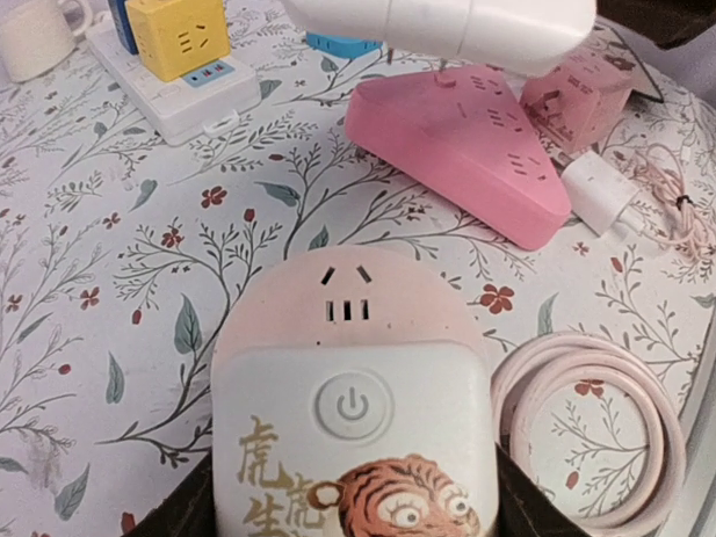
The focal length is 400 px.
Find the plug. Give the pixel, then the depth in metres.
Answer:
(441, 23), 0.063 metres

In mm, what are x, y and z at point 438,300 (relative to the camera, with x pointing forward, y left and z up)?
(144, -30, -12)

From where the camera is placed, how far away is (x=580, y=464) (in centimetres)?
14.1

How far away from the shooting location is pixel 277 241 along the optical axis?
204 millimetres

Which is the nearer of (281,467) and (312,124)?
(281,467)

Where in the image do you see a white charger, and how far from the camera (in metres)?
[604, 197], 0.196 metres

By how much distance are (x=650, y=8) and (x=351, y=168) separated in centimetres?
18.4

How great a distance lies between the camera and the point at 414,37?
0.219 ft

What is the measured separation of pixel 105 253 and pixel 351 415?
0.647 ft

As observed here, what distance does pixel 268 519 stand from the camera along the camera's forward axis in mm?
61

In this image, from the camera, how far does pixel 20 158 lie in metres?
0.25

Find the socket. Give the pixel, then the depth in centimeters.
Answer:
(354,371), 7.3 centimeters

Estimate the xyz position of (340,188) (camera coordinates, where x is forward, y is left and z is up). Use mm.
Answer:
(226, 10, 46)

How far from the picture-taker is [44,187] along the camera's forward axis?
0.750ft

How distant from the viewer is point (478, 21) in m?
0.06

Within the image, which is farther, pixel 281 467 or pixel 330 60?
pixel 330 60

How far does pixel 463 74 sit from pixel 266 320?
0.687 feet

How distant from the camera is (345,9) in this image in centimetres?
6.4

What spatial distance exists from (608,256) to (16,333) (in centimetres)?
34.9
